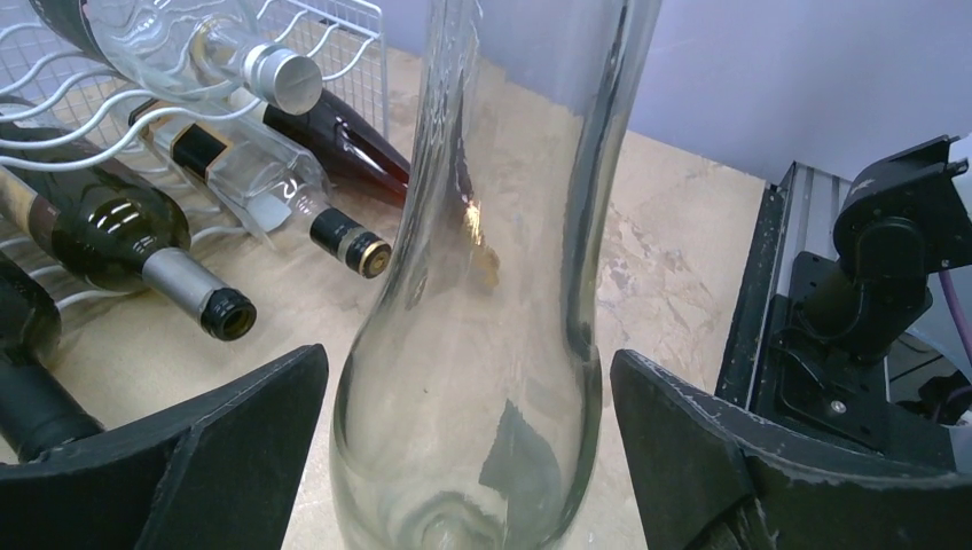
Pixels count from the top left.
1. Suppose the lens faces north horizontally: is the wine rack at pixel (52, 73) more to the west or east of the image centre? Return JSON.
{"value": "west"}
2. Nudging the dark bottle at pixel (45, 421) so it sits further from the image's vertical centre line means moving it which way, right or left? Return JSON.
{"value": "left"}
